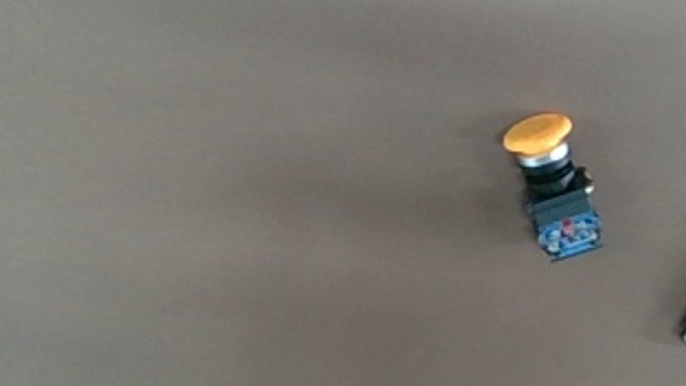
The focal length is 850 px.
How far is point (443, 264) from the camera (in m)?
0.522
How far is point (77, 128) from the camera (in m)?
0.489
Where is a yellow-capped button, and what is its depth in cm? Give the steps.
Location: (533, 137)
Edge pixels: (508, 150), (569, 120)
Apparent span = √((569 - 508)² + (150 - 120)²) = 68 px
Real span ≈ 3.7 cm
Distance from the camera = focal length × real span / apparent span = 850 × 3.7 / 68 = 46.2 cm
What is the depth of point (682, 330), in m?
0.529
